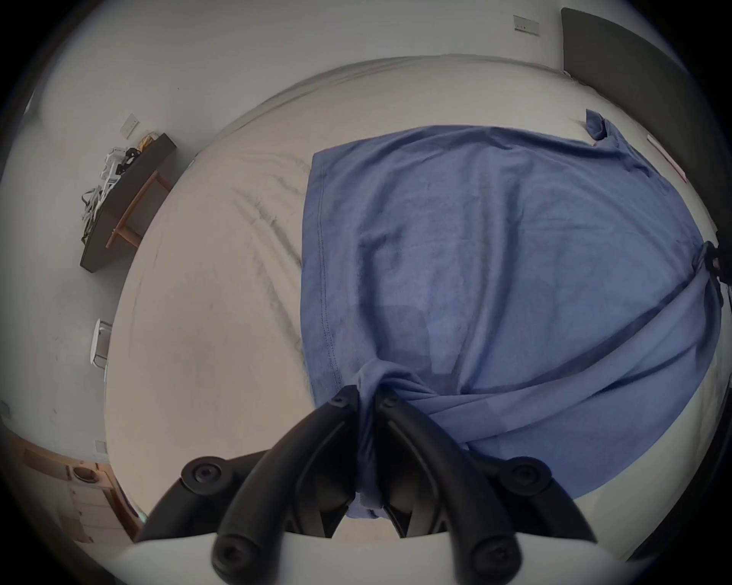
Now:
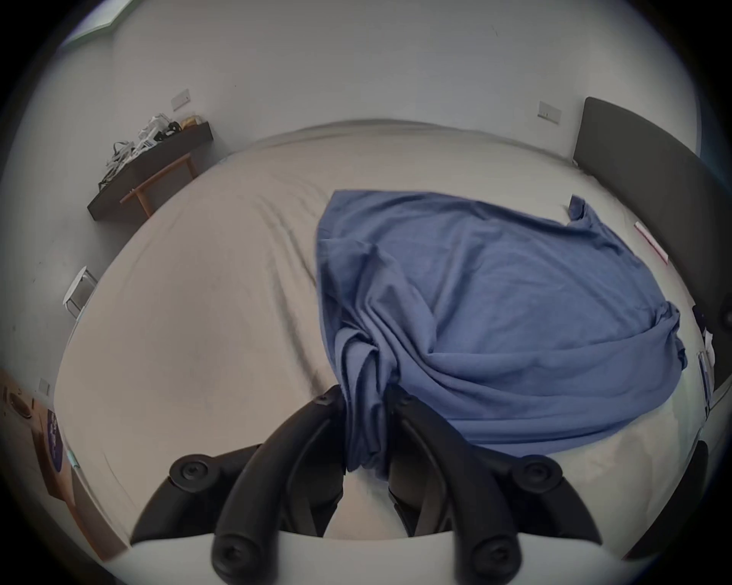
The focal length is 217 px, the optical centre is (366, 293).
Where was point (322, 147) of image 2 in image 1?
[289, 113]
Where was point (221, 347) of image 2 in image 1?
[237, 391]
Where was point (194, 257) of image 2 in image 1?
[183, 284]
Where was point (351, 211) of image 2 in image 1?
[339, 174]
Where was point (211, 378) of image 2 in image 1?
[239, 427]
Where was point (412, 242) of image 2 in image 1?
[428, 197]
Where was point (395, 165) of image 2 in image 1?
[376, 106]
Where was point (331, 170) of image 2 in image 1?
[304, 133]
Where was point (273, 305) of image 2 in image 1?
[277, 326]
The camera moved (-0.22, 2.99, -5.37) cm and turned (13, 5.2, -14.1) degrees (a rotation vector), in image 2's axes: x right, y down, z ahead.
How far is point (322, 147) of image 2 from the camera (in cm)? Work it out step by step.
Match in image 1: (289, 113)
Lens distortion: too large to triangulate
Depth: about 57.9 cm
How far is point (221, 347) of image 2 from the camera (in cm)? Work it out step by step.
Match in image 1: (237, 391)
Lens distortion: too large to triangulate
Depth: about 17.2 cm
